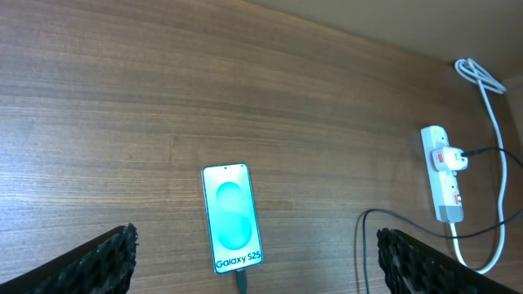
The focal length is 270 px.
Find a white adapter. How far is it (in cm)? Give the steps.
Position in the image: (445, 162)
Edge pixels: (440, 126), (458, 221)
Span in the image = sqrt((458 - 440)**2 + (221 - 126)**2) = 97 px
Real span ~ 20.3 cm
Distance from the camera = focal length * real span / span in the image = 270 * 20.3 / 97 = 56.5 cm
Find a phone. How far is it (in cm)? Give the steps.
Position in the image: (237, 249)
Edge pixels: (224, 165), (239, 268)
Span in the image = sqrt((239 - 224)**2 + (268 - 165)**2) = 104 px
Real span ~ 14.4 cm
Distance from the camera = focal length * real span / span in the image = 270 * 14.4 / 104 = 37.4 cm
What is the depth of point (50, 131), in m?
0.324
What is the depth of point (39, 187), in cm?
30.5
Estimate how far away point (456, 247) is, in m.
0.532
